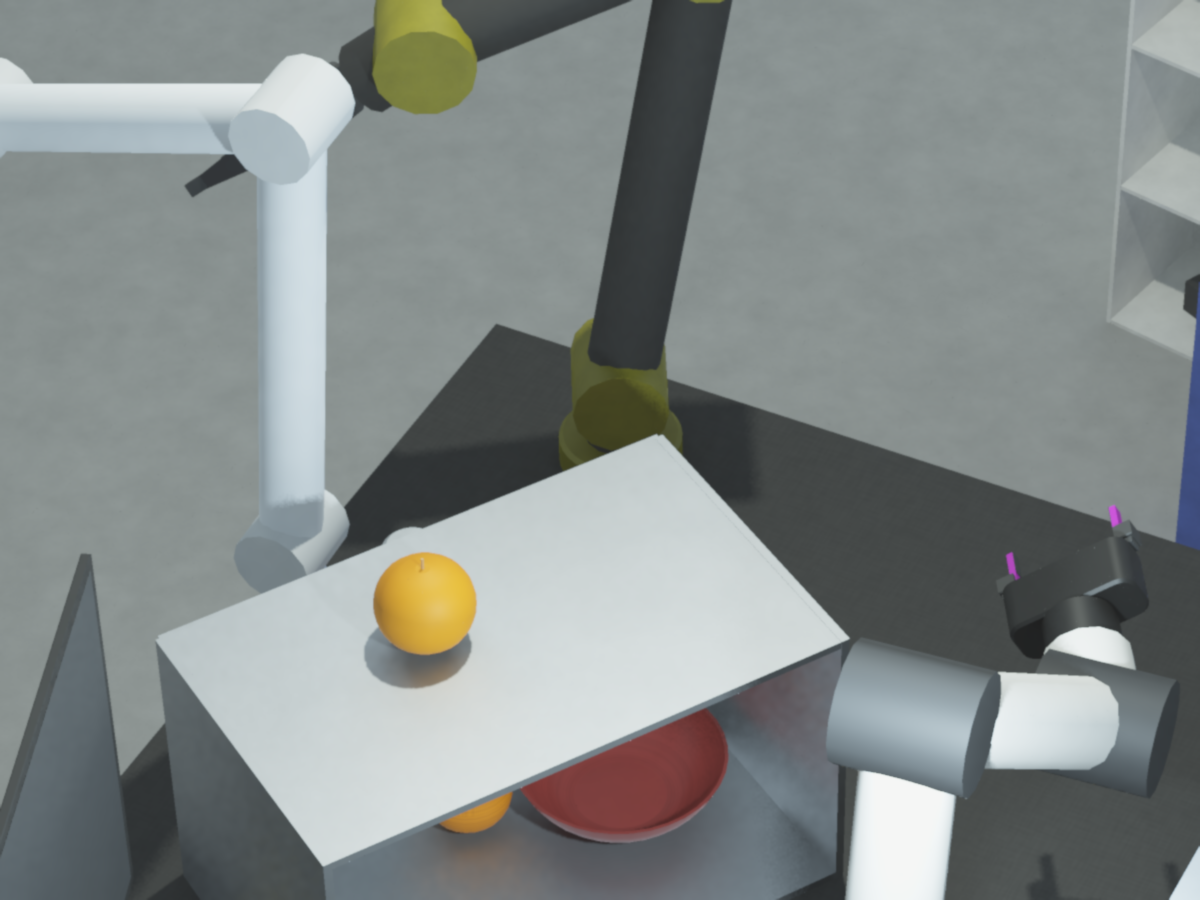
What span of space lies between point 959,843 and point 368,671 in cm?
56.6

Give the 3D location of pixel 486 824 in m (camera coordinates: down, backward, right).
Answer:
(0.319, -3.688, -0.097)

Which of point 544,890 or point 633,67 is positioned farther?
point 633,67

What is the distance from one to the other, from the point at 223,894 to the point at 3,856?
0.558 meters

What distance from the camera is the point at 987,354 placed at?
5334 millimetres

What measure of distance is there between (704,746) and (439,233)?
188.9 centimetres

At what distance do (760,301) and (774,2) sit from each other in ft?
2.095

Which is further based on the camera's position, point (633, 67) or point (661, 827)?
point (633, 67)

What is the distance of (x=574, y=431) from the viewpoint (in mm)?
4063

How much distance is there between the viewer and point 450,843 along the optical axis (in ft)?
12.163

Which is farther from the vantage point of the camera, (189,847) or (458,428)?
(458,428)

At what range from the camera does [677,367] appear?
5326 mm

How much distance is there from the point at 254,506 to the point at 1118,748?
1.988 m

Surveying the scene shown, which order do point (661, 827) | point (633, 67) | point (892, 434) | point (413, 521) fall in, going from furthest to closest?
point (633, 67) > point (892, 434) > point (413, 521) > point (661, 827)

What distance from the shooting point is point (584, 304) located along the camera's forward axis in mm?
5420

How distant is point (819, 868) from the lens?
3677mm

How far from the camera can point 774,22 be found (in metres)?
5.861

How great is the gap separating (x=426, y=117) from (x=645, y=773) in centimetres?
210.2

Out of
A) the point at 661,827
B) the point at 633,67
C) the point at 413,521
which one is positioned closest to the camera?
the point at 661,827

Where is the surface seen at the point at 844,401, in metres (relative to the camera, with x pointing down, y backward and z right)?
(-0.059, -5.273, 0.297)

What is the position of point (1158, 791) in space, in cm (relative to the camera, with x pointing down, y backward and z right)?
(29.5, -374.8, 48.3)

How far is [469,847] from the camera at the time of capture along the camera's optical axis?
3703 millimetres

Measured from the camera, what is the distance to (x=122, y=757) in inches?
190.59
